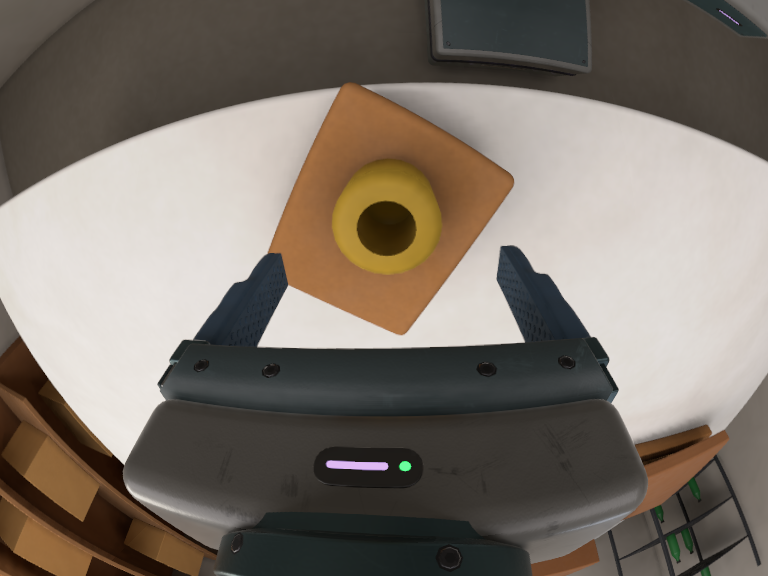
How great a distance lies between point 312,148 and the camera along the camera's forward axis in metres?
0.220

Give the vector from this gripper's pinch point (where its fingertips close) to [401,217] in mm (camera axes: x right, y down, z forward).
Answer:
(10, -42, 81)

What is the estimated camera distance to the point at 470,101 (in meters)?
0.301

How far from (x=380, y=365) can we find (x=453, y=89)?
0.328 m

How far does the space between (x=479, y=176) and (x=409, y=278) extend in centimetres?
10.2

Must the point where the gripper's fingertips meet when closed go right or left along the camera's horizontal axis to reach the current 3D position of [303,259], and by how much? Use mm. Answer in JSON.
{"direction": "left", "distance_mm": 71}

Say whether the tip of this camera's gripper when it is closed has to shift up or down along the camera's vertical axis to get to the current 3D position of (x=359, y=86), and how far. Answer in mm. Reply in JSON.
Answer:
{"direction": "up", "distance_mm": 129}

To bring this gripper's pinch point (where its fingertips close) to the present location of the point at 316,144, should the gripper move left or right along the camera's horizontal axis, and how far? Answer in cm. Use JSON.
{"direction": "left", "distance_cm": 5.2}

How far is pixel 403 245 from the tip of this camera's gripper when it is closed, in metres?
0.047

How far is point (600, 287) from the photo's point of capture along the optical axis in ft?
1.362

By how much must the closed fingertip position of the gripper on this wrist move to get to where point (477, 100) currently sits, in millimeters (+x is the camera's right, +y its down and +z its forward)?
(98, -190, 137)

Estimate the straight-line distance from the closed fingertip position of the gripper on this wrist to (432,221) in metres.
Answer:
0.045

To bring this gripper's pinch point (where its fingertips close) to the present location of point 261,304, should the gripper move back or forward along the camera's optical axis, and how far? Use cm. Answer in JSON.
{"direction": "back", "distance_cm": 2.7}

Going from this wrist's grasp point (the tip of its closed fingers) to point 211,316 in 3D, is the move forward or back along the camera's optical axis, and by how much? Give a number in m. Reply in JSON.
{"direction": "back", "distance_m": 0.049}

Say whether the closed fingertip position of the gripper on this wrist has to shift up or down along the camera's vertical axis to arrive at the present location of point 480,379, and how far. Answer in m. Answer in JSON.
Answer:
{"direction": "down", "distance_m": 0.032}

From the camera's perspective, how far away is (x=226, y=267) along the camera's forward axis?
1.392 ft

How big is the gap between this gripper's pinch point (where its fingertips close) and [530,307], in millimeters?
74

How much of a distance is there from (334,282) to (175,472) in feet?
0.770

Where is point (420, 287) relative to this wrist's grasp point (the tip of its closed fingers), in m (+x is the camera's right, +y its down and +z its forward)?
(0.028, 0.011, 0.114)

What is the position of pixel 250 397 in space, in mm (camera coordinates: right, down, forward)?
(-30, 24, 66)
